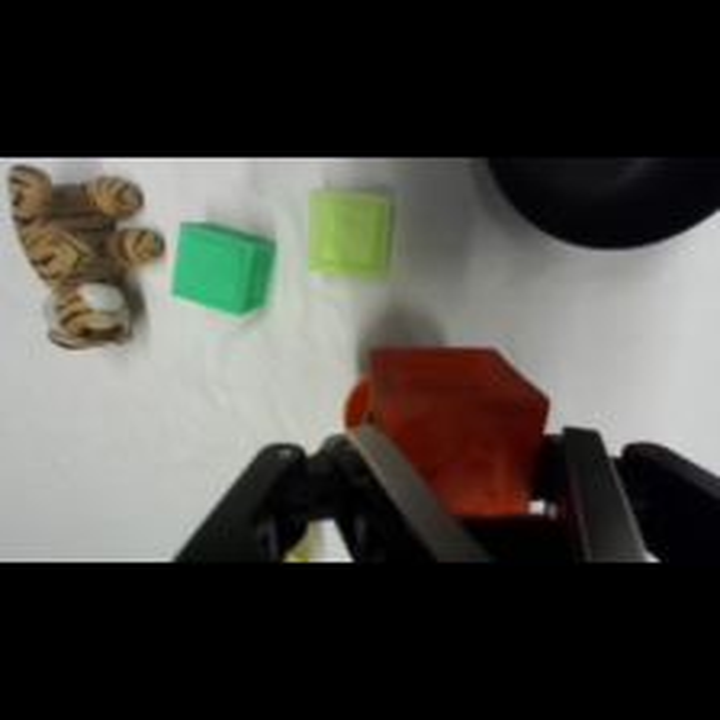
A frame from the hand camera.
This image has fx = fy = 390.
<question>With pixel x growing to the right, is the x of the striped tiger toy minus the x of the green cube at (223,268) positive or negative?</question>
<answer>Negative.</answer>
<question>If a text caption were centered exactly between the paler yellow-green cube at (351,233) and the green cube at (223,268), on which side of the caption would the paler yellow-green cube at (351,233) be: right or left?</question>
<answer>Right.</answer>
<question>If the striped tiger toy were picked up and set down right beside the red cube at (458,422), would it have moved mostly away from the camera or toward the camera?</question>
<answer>Toward the camera.</answer>
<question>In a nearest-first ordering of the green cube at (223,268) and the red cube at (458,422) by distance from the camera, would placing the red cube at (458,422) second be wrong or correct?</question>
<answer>Wrong.</answer>
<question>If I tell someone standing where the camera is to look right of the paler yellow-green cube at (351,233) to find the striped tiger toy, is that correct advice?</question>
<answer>No.</answer>
